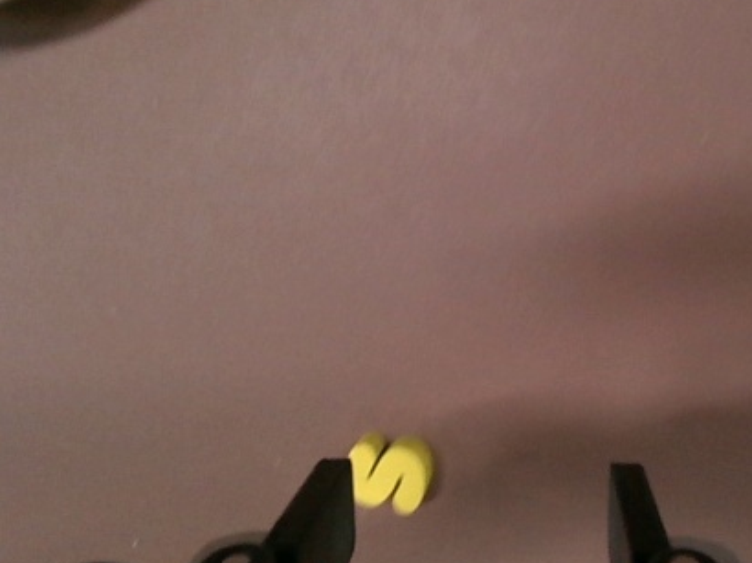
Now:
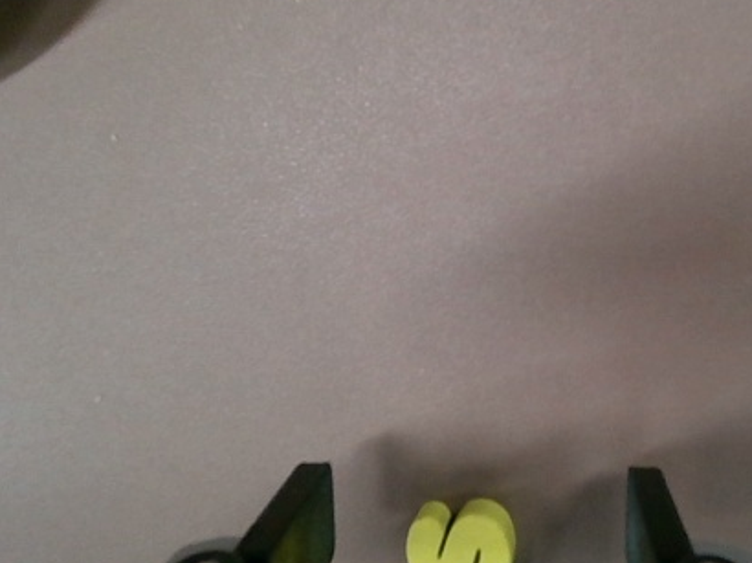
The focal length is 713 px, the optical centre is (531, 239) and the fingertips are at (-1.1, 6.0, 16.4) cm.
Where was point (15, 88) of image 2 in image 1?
[78, 48]
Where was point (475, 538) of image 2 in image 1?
[400, 466]
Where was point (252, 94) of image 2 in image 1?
[275, 87]
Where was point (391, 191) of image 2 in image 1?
[376, 188]
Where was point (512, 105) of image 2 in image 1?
[483, 135]
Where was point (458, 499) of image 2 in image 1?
[393, 433]
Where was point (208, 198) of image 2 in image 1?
[227, 164]
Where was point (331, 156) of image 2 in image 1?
[331, 149]
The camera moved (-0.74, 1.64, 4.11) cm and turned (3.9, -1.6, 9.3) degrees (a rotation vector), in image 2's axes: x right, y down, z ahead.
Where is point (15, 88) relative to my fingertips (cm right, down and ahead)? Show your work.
Same point in image 1: (78, 48)
Lens distortion: small
With the camera's turn undone = (78, 48) rotated by (-3.9, 1.6, -9.3) degrees = (91, 173)
Parallax in y = 173 - 88 = 85 px
Pixels from centre = 173 - 239 = -66 px
Depth = (focal length * move down - pixels from centre * move ahead) / parallax = (713 * 1.64 - (-66) * 4.11) / 85 = (1169.32 - (-271.26)) / 85 = 1440.58 / 85 = 16.9 cm
Right of the camera: about -12.4 cm
Down from the camera: about -3.6 cm
From the fingertips = (right, down, depth) - fingertips = (-12.4, -3.6, 16.9) - (-1.1, 6.0, 16.4) = (-11.3, -9.6, 0.5) cm
Between the fingers? no
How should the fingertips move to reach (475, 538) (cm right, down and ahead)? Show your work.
Same point in image 1: (400, 466)
Lens distortion: small
With the camera's turn undone = (400, 466) rotated by (-3.9, 1.6, -9.3) degrees = (460, 537)
Parallax in x = 460 - 475 = -15 px
Pixels from centre = 460 - 531 = -71 px
Depth = (focal length * move right - pixels from centre * move ahead) / parallax = (713 * (-0.74) - (-71) * 4.11) / (-15) = (-527.62 - (-291.81)) / (-15) = -235.81 / (-15) = 15.7 cm
Right of the camera = (x - centre x) * depth / focal length = (475 - 531) * 15.7 / 713 = -1.2 cm
Down from the camera = (y - centre y) * depth / focal length = (538 - 239) * 15.7 / 713 = 6.6 cm
From the fingertips = (right, down, depth) - fingertips = (-1.2, 6.6, 15.7) - (-1.1, 6.0, 16.4) = (-0.1, 0.6, -0.7) cm
Between the fingers? yes
